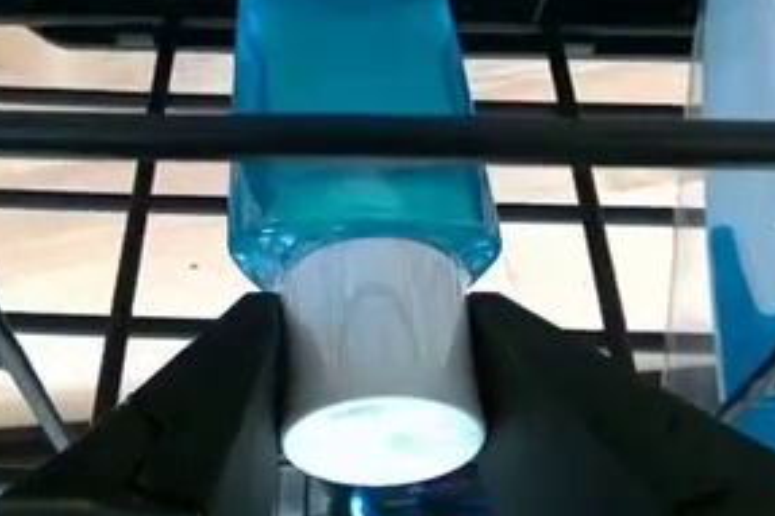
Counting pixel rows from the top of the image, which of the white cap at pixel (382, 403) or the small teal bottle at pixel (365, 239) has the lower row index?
the small teal bottle
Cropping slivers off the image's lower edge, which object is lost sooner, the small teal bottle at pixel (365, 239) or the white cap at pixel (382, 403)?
the white cap
